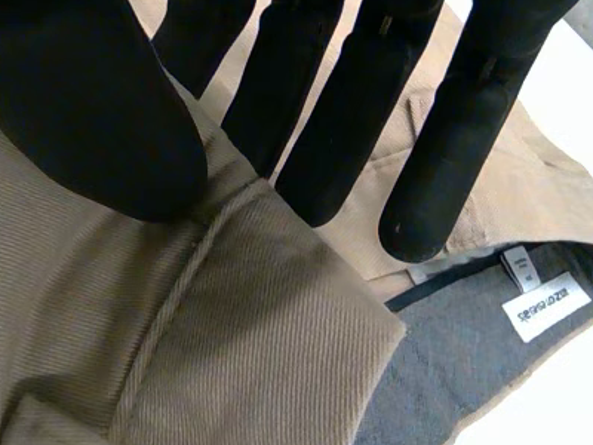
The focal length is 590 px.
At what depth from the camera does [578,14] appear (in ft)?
2.16

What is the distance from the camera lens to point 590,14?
652 millimetres

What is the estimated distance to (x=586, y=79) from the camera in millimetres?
572

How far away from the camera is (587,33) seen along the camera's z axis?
658mm

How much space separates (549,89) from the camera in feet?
1.59

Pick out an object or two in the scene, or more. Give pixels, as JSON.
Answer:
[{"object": "small white label", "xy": [546, 310]}, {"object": "waistband", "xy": [209, 337]}]
